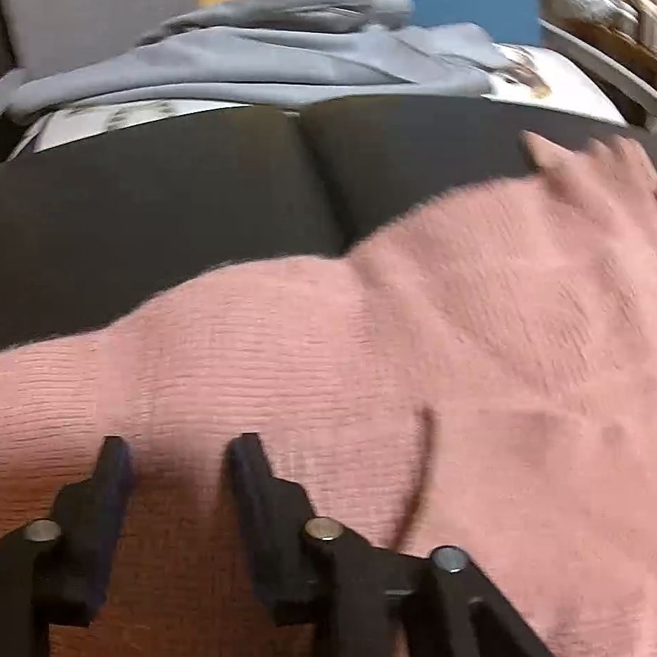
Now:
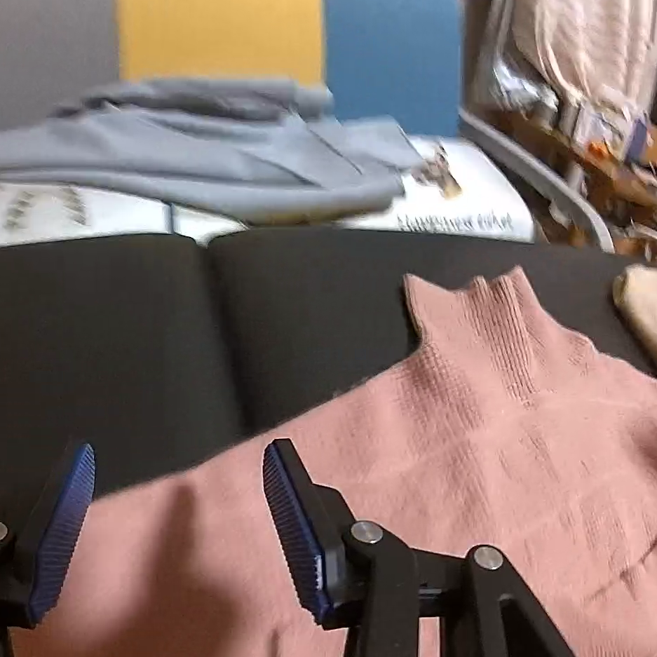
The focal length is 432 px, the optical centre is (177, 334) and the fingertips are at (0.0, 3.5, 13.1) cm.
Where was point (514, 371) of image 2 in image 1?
[638, 215]
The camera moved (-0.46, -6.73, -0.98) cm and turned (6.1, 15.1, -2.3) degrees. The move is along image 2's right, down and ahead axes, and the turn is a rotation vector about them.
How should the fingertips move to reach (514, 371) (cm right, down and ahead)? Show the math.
In image 1: (638, 215)
Lens distortion: too large to triangulate
Depth by eye ≈ 20.7 cm
Right of the camera ≈ 20.9 cm
Down from the camera ≈ 2.3 cm
Offset = (right, down, depth) − fingertips = (20.9, 2.3, 20.7) − (0.0, 3.5, 13.1) = (20.9, -1.2, 7.6) cm
If I closed now, would that point be between the fingertips? no
